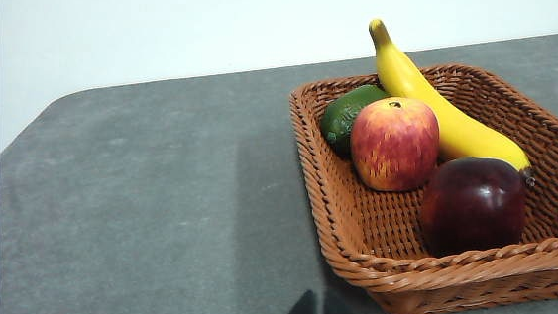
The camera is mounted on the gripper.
If we keep only the pixel columns to the left of the green fruit at pixel x=336, y=124's center, is the yellow banana at pixel x=464, y=137's center kept? -> no
If someone pokes the left side of the green fruit at pixel x=336, y=124 from the camera's perspective, does it slide closer or farther with respect to the yellow banana at pixel x=464, y=137? -> closer
Would a stick that only spans the distance from the camera to the dark maroon plum at pixel x=473, y=208 be long enough to touch the green fruit at pixel x=336, y=124 from the camera? -> no
If the camera fired its flash, would the dark maroon plum at pixel x=473, y=208 catch less of that light than the green fruit at pixel x=336, y=124? -> no
Starting a slow downward pan at the top of the picture, which would a viewer see before the other: the red-orange apple-like fruit at pixel x=395, y=129 or the dark maroon plum at pixel x=473, y=208? -> the red-orange apple-like fruit
To push the dark maroon plum at pixel x=473, y=208 off the nearer of the photo's left and right edges, which side of it do I poke, right or left? -> left
